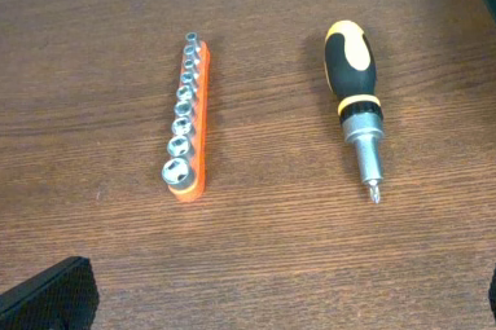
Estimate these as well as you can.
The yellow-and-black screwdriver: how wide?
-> 0.022 m
